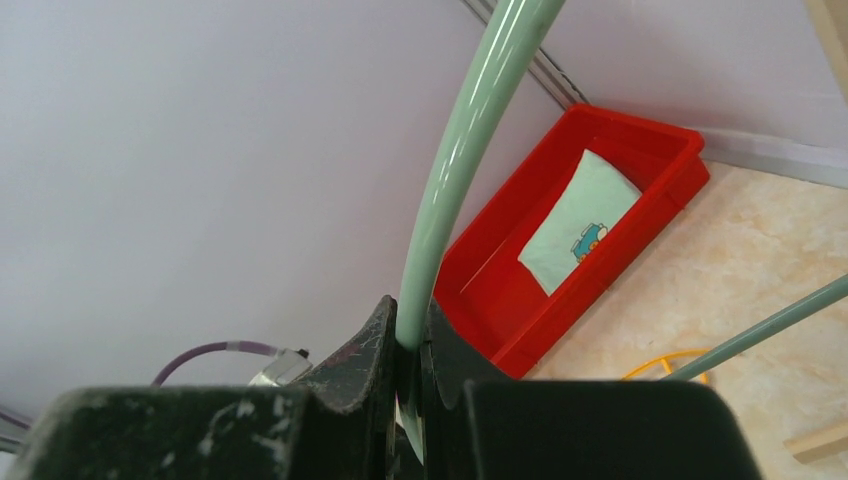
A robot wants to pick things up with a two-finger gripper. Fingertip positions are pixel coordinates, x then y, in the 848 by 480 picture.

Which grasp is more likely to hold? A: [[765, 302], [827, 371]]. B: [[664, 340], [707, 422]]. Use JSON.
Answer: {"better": "A", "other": "misses"}

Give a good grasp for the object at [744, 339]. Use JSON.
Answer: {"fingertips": [[757, 317], [799, 365]]}

